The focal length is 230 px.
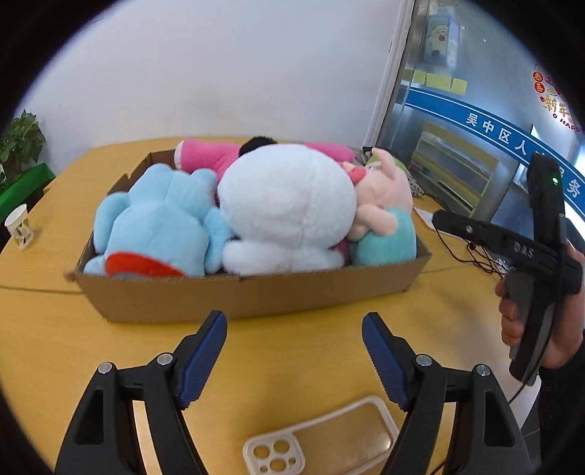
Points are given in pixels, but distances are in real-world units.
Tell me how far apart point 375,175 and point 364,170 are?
0.062 feet

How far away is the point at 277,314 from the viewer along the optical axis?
260 millimetres

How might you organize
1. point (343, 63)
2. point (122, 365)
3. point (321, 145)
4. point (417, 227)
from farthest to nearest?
1. point (343, 63)
2. point (417, 227)
3. point (321, 145)
4. point (122, 365)

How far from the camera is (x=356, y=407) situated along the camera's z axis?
186 mm

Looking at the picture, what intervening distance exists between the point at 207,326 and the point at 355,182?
0.254 metres

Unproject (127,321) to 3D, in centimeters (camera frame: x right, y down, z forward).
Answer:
(-18.7, 7.8, 19.5)

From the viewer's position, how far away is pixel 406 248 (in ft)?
0.867

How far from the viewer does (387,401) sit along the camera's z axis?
0.195m

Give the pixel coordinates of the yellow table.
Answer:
[55,346]

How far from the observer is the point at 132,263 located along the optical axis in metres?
0.164

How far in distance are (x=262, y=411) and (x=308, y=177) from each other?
22.7 cm

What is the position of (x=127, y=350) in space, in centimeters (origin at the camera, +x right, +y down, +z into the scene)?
(-17.9, 10.6, 17.6)

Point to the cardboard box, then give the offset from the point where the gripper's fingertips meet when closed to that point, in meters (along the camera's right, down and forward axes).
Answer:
(255, 292), offset (-0.035, 0.003, 0.076)

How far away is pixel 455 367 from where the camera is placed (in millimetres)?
233

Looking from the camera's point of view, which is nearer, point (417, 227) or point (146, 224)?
point (146, 224)

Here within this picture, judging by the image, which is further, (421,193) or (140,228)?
(421,193)

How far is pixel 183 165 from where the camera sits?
327 mm

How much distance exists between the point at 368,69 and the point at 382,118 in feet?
0.870

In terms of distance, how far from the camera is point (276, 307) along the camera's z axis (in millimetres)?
240
